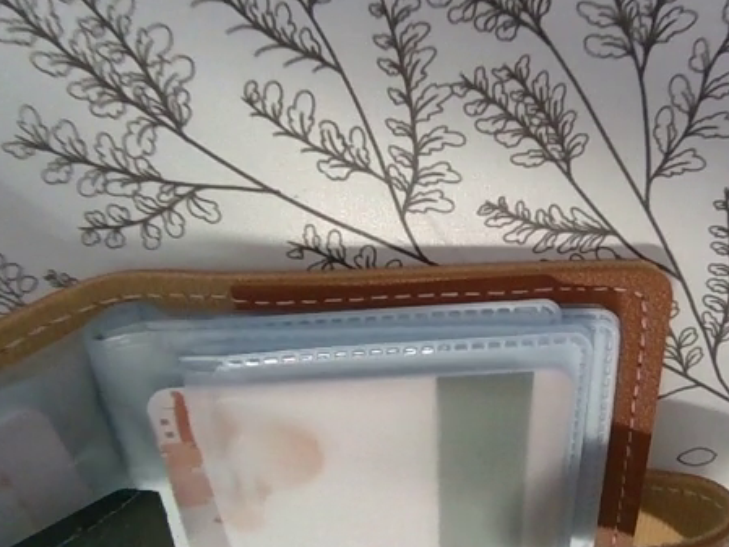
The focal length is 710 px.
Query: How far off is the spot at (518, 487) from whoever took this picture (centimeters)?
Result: 10.3 centimeters.
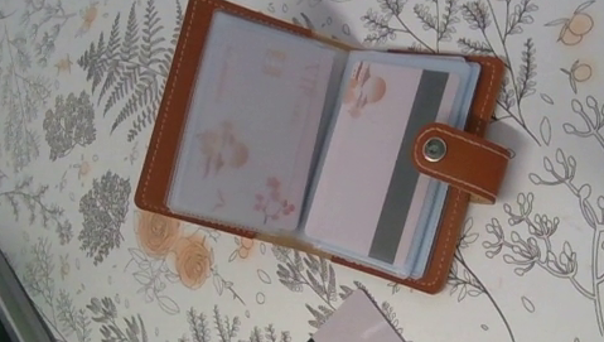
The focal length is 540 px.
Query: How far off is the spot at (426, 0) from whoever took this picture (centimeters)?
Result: 25.9 centimeters.
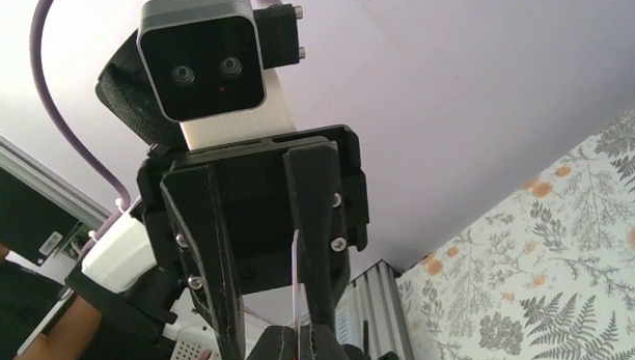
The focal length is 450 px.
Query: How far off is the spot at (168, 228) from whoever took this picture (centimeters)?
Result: 20.3 centimeters.
